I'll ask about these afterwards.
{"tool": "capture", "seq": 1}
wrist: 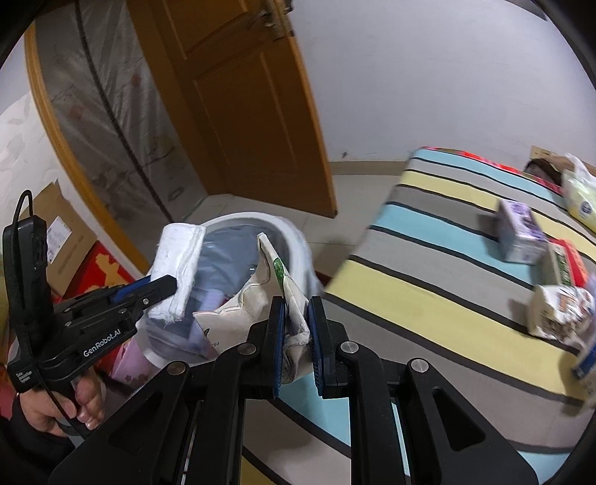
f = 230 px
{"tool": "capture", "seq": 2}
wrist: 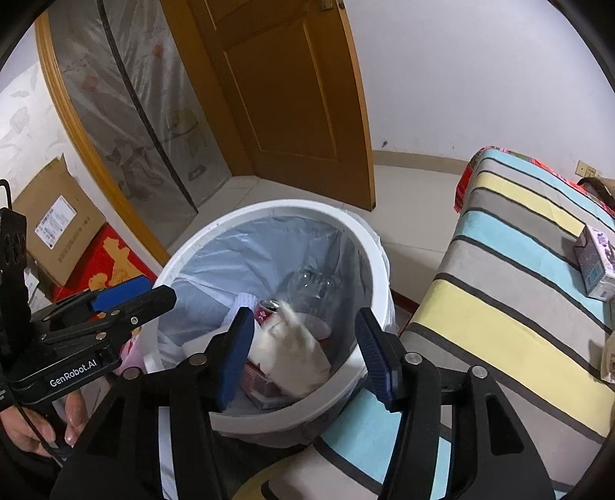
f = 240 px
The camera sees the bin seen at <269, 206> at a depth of 27.1 cm.
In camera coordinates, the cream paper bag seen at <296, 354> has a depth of 21.4 cm.
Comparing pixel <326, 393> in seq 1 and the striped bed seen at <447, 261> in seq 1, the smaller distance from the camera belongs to pixel <326, 393> in seq 1.
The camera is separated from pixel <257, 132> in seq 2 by 108.4 cm.
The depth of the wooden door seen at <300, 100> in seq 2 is 76.8 cm.
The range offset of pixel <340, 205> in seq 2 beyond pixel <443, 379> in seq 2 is 96.8 cm.
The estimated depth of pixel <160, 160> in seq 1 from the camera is 117.5 cm.
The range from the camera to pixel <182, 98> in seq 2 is 99.9 cm.
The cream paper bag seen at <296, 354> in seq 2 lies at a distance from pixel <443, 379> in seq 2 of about 16.8 cm.
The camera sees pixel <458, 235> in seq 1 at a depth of 20.8 cm.
